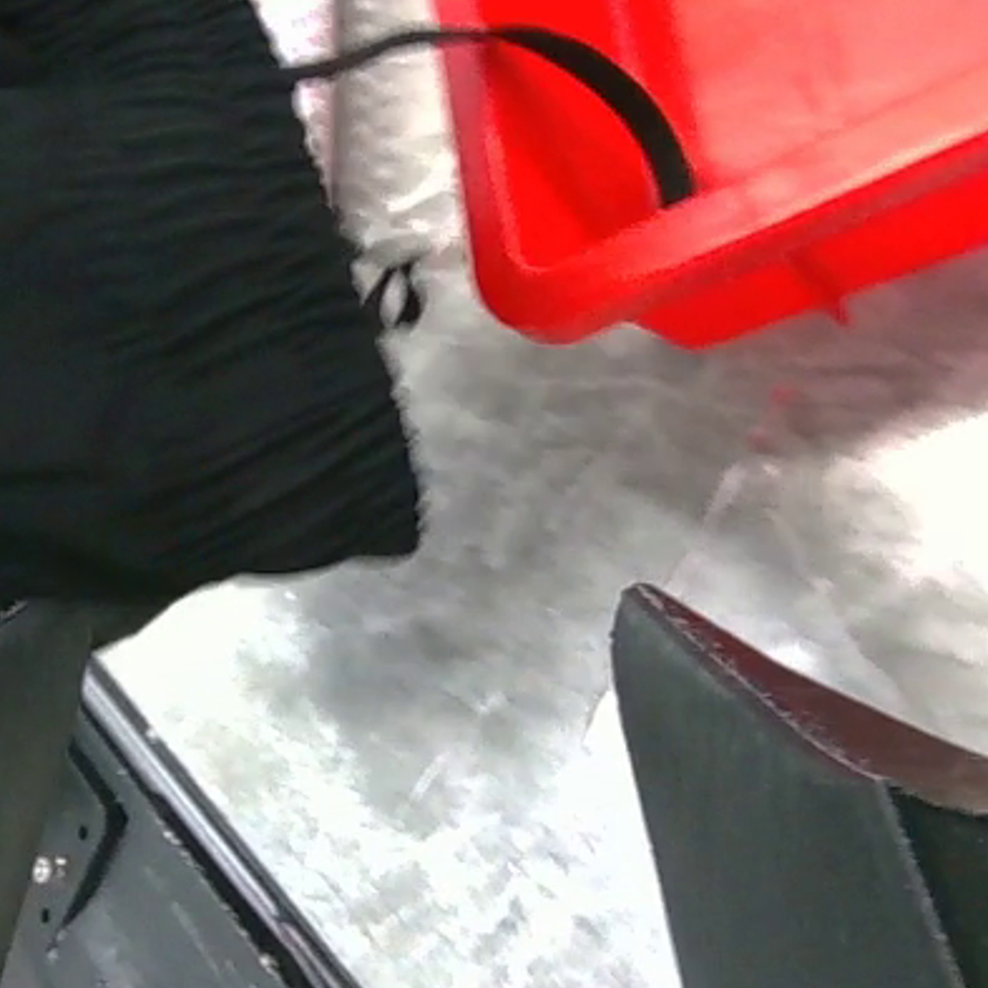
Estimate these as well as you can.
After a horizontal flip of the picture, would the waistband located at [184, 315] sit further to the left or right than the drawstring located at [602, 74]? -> right
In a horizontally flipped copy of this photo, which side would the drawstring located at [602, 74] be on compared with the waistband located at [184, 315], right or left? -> left
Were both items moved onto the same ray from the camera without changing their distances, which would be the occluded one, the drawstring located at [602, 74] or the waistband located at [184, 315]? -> the drawstring
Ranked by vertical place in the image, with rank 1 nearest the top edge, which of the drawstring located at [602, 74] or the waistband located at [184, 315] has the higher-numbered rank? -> the waistband
